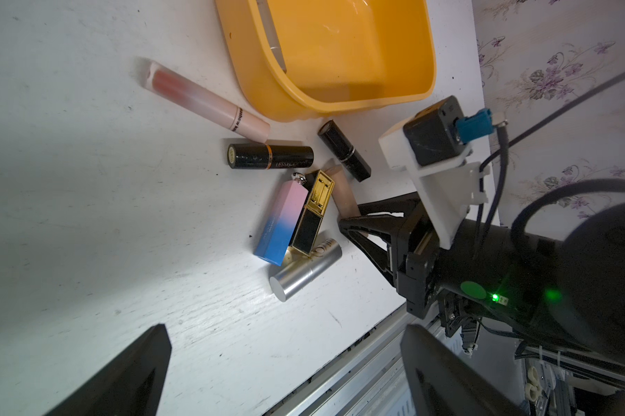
The up/down offset of the pale pink tube located at (166, 83) from the tool axis, in the gripper's frame, is 8.6 centimeters up.
Along the camera's viewing axis, the pale pink tube located at (166, 83) is 15.7 centimeters out.
In this image, the pale pink tube located at (166, 83) sits on the gripper's left.
